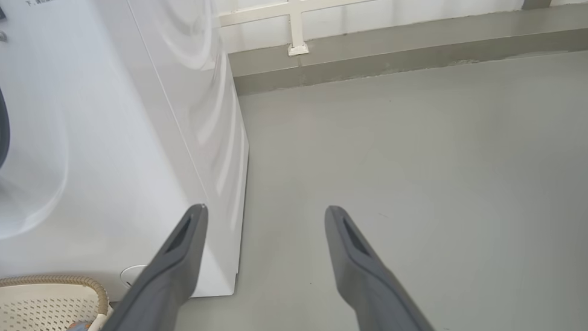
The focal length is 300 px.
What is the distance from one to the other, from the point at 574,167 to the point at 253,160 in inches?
25.12

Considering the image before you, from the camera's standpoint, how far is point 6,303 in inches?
15.17

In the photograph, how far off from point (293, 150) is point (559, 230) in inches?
19.88

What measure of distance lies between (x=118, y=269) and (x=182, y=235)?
381 mm

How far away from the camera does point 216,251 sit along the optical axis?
38.8 centimetres

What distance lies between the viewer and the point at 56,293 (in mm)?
383

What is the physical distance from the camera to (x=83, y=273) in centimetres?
38.7

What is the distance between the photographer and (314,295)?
460mm

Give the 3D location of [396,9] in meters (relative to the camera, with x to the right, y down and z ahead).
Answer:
(0.360, -0.546, 1.088)

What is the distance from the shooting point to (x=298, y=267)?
49.9 centimetres

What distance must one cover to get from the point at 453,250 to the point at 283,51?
2.725ft

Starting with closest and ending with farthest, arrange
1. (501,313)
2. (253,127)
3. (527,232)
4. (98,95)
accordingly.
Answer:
(98,95), (501,313), (527,232), (253,127)

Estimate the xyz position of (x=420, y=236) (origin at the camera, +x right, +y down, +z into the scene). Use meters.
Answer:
(0.209, 0.119, 0.523)

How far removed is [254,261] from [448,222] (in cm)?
33.8

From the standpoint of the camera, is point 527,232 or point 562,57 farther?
point 562,57

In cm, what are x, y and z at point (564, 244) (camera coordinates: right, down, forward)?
(40.6, 12.0, 48.3)

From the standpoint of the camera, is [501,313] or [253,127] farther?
[253,127]

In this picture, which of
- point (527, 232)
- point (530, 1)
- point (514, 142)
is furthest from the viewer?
point (530, 1)

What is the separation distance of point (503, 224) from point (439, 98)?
0.429m

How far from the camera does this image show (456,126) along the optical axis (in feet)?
2.448

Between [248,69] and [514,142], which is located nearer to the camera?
[514,142]

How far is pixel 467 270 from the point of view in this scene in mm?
469

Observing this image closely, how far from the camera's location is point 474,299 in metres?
0.436
